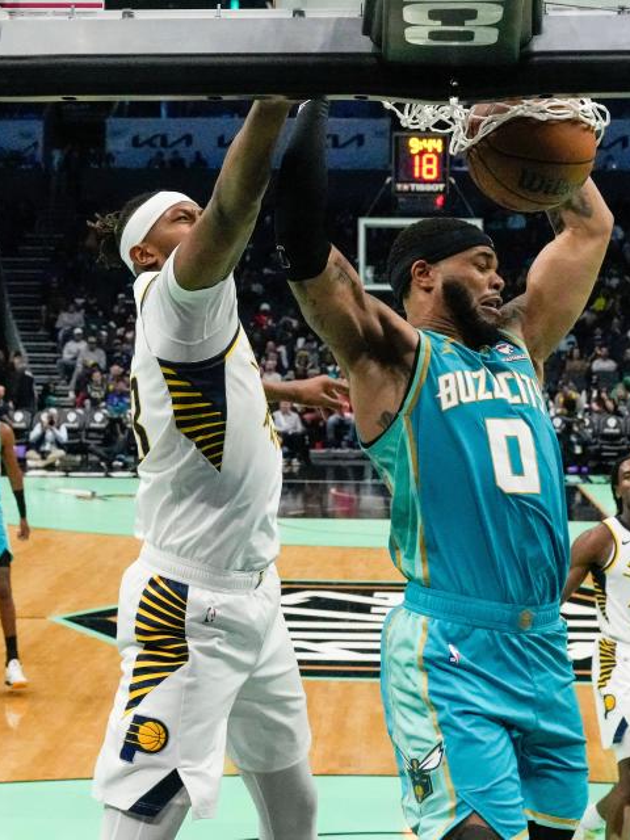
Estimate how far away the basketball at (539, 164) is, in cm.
335.7
